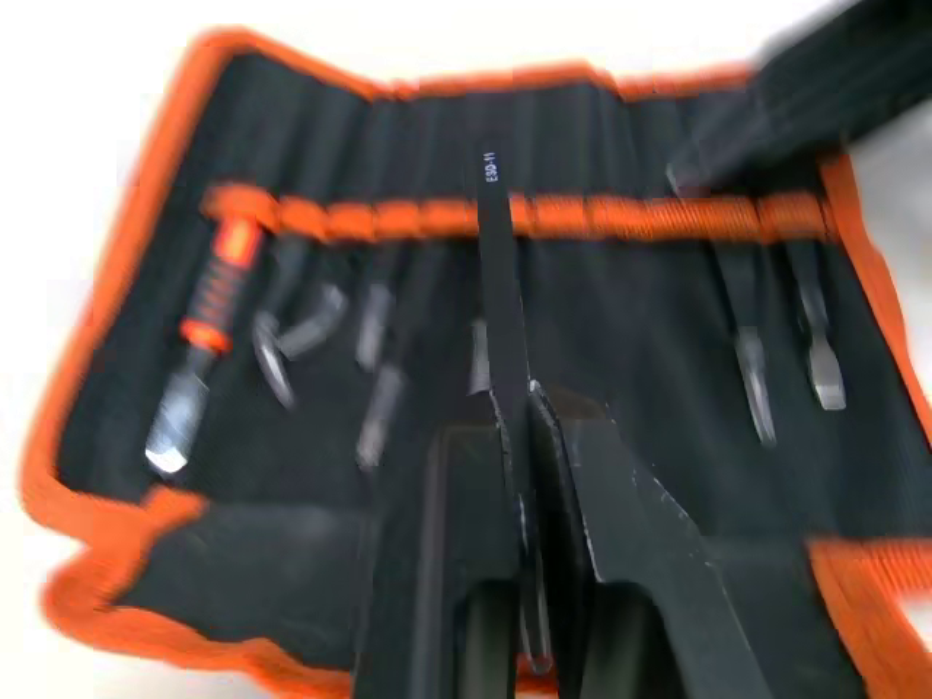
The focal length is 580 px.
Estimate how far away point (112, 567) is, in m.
0.123
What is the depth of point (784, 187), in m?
0.164
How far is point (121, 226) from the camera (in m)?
0.168
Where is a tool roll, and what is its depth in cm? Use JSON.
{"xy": [289, 334], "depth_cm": 16.0}
